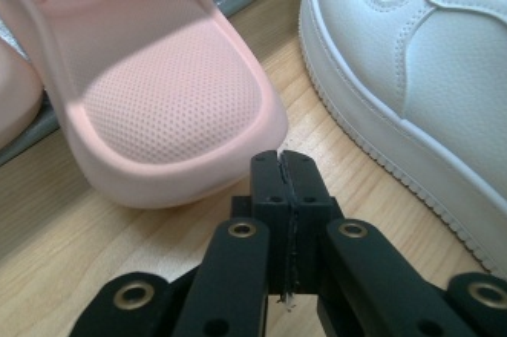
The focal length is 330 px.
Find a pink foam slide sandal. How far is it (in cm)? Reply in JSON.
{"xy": [166, 101], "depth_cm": 12.6}
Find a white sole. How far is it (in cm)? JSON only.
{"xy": [506, 242], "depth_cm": 13.2}
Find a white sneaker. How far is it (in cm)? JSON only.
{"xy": [448, 75], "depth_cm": 13.2}
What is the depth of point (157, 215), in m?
0.154
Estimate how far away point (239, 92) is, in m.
0.132
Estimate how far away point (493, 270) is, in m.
0.147
